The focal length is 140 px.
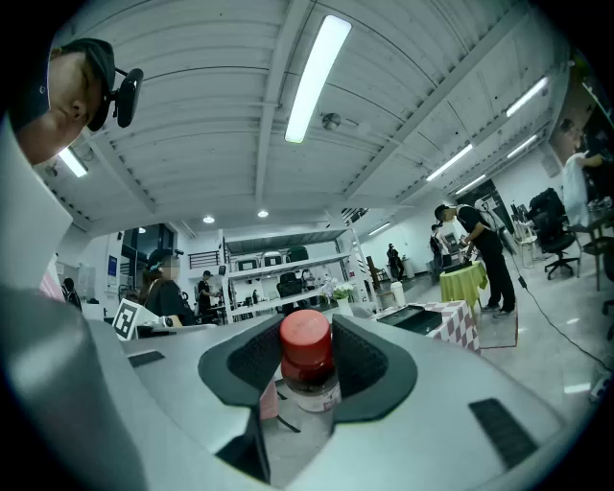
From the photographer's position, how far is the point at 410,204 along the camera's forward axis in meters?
4.204

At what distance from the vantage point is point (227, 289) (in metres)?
1.443

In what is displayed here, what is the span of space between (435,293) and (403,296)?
2.925 metres

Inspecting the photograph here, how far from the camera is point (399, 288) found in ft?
3.304

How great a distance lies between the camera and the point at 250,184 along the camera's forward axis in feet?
7.558

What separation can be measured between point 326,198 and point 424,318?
288.7cm

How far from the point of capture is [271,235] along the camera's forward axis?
73.81 inches

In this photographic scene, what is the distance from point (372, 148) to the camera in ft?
6.774

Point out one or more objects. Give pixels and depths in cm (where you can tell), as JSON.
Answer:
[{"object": "box", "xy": [413, 319], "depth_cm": 61.9}, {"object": "bottle", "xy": [309, 369]}]

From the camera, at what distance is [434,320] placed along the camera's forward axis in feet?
1.650

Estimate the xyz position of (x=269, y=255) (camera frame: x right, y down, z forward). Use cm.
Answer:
(-55.2, 17.1, 194.8)

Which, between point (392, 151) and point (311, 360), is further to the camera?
point (392, 151)

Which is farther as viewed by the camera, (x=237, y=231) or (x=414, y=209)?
(x=237, y=231)

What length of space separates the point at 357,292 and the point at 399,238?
367.5cm

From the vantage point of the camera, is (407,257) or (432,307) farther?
(407,257)

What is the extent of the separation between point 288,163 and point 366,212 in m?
3.705

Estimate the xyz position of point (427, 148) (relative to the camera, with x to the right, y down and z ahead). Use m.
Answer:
(2.363, -1.901, 2.082)

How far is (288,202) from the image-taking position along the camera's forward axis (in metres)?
2.830
